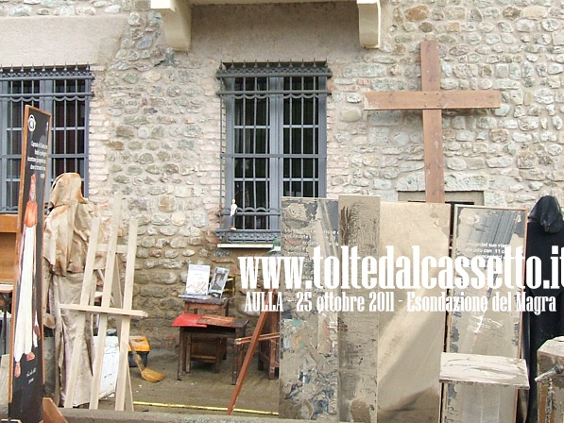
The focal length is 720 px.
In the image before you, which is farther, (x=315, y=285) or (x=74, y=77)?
(x=74, y=77)

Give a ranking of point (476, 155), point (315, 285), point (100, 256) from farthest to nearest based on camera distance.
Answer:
point (476, 155) → point (100, 256) → point (315, 285)

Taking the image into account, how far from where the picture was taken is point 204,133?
27.1 ft

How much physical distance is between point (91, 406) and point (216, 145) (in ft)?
11.4

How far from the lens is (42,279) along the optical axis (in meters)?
5.42

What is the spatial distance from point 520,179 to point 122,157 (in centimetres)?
450

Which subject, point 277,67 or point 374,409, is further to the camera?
point 277,67

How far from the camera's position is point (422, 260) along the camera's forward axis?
5605mm

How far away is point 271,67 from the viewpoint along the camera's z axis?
822cm

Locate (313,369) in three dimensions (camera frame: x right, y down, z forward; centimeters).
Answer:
(23, 118, 538)

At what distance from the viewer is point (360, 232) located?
17.7 ft

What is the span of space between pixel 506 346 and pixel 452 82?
3.36 meters

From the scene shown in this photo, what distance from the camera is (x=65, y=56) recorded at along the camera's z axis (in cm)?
851

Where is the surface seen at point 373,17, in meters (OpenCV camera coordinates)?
(0.98, -2.07, 7.62)

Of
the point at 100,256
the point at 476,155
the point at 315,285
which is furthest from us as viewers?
the point at 476,155

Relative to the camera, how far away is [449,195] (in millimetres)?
7864

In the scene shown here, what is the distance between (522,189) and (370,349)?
3.28 m

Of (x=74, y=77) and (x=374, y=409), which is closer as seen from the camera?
(x=374, y=409)

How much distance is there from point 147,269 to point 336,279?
358 centimetres

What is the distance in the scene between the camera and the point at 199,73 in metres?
8.26

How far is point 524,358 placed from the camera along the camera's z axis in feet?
19.4

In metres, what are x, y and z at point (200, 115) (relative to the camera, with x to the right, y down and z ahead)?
(-0.93, -1.10, 8.26)

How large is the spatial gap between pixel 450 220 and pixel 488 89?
8.59ft
